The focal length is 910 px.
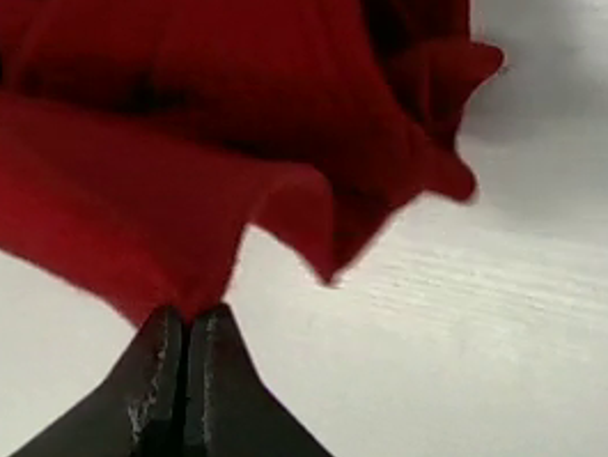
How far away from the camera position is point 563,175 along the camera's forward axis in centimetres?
32.0

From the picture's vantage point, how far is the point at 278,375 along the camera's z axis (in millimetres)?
409

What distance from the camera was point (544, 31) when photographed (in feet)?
1.022

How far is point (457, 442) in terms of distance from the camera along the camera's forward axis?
14.52 inches

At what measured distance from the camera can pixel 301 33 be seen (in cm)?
28.9

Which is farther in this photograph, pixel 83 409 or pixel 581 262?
pixel 581 262

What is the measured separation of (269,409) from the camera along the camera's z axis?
0.099m

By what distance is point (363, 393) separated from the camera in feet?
1.269

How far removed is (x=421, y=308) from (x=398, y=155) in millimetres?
85

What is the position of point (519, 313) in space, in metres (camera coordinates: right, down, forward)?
(0.078, 0.031, 0.342)

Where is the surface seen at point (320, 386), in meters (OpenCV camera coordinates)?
(0.006, 0.069, 0.399)

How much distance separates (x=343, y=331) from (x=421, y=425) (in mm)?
49

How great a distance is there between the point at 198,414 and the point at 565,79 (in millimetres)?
247

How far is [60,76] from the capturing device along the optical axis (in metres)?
0.337

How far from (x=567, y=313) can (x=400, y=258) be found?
66 millimetres

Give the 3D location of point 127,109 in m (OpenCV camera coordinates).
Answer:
(-0.066, -0.044, 0.333)

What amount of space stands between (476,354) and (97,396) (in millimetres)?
270

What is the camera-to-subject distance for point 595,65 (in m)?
0.306

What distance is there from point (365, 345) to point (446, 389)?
0.037 m
